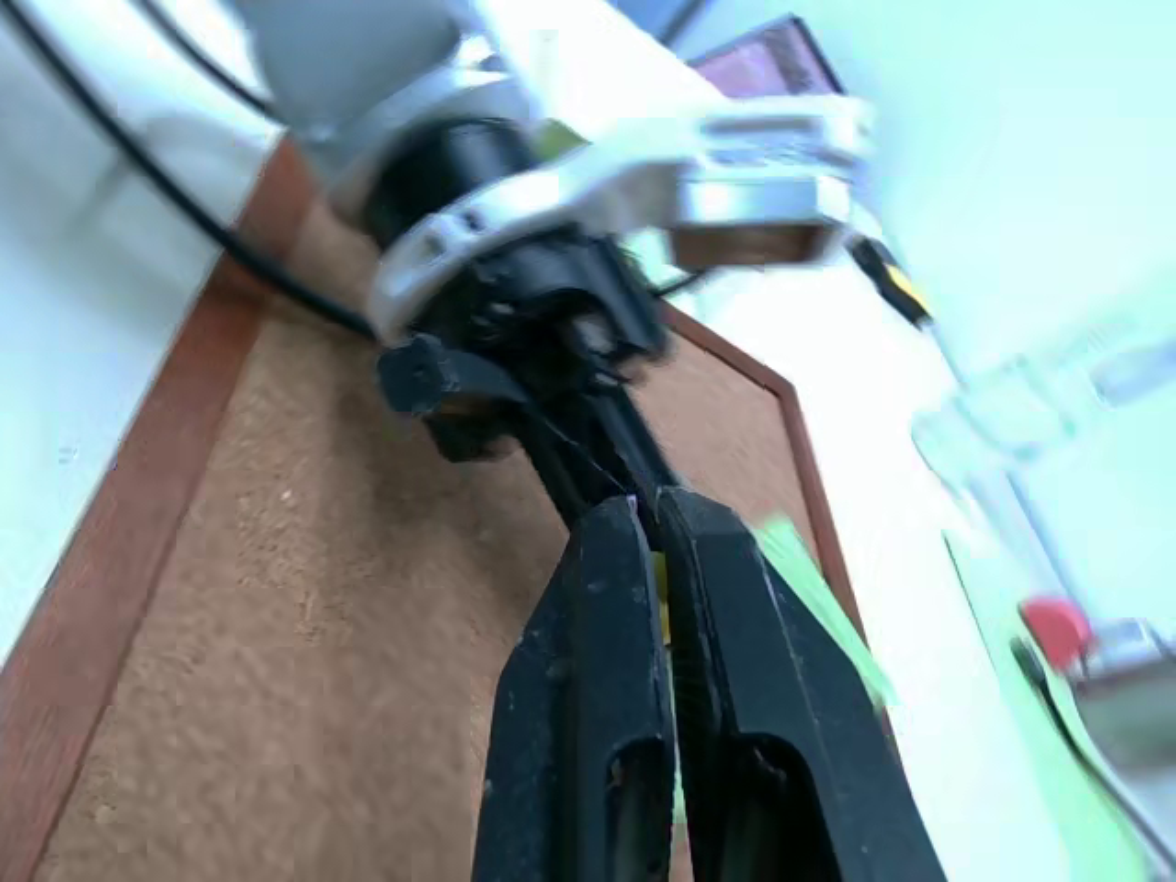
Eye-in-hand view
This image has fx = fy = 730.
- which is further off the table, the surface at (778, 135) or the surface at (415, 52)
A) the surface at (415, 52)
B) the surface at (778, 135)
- B)
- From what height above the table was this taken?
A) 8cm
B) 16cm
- B)
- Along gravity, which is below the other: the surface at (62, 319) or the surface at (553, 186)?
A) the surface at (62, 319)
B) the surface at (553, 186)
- A)
